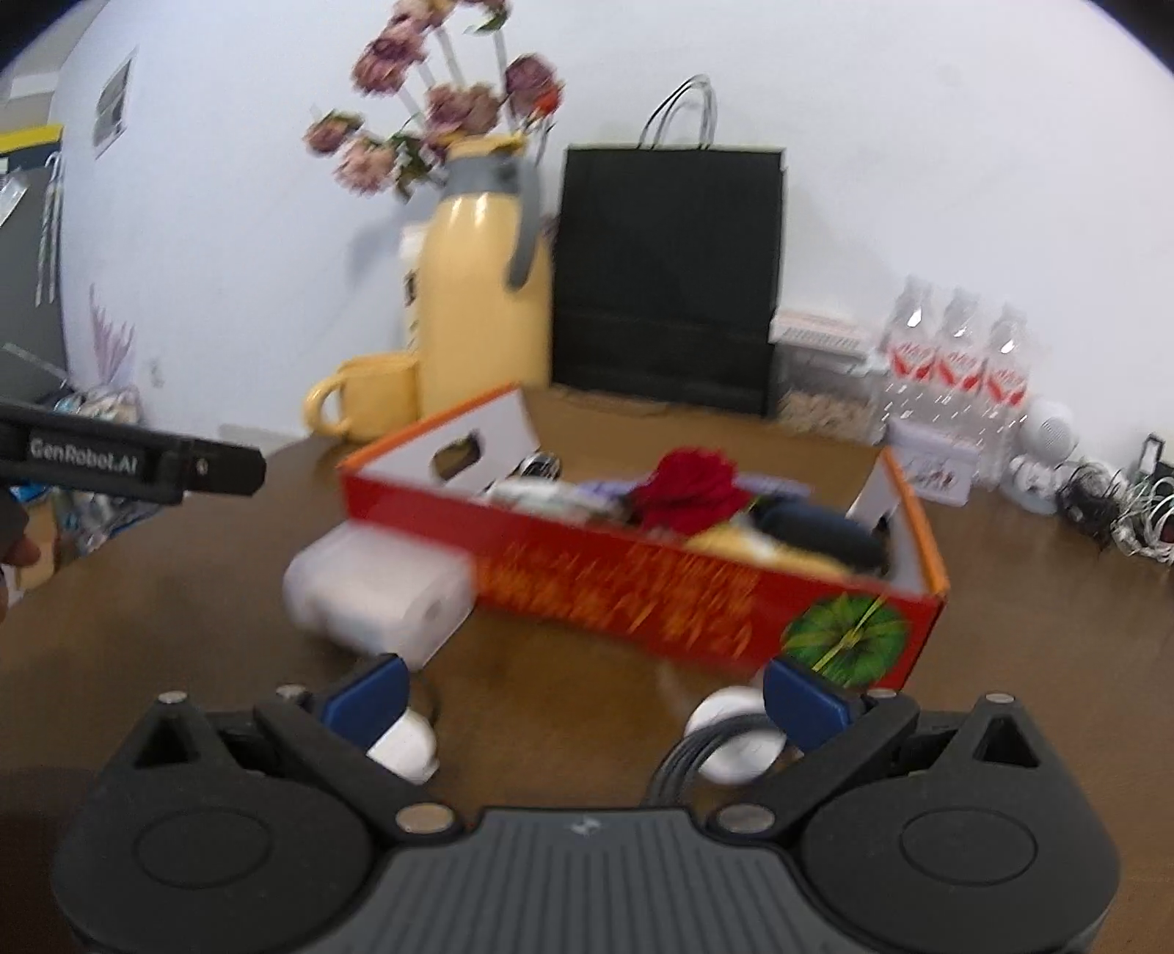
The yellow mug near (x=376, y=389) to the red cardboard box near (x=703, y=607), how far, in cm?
Approximately 42.7 centimeters.
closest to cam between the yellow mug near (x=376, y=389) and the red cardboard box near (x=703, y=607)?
The red cardboard box.
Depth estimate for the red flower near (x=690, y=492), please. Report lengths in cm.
Approximately 26.4 centimeters.
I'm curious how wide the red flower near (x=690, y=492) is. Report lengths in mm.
Approximately 57 millimeters.
